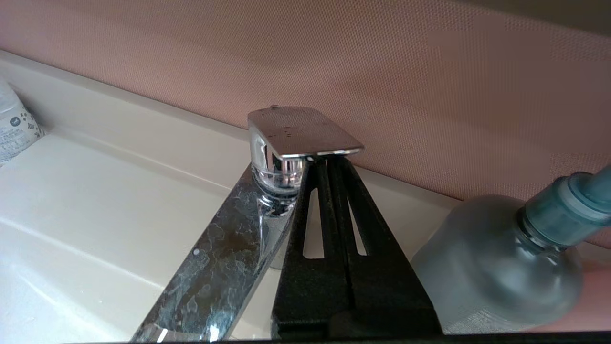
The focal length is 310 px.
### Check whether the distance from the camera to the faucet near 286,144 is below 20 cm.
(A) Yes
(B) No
(A) Yes

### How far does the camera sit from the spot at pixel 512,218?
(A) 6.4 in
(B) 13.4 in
(A) 6.4 in

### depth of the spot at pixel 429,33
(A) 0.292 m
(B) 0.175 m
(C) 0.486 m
(B) 0.175 m

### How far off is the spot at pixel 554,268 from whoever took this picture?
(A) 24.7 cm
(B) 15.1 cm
(B) 15.1 cm

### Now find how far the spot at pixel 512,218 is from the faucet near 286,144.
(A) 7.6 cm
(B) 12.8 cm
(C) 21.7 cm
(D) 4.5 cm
(B) 12.8 cm

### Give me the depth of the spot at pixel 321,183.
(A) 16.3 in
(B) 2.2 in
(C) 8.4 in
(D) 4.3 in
(D) 4.3 in

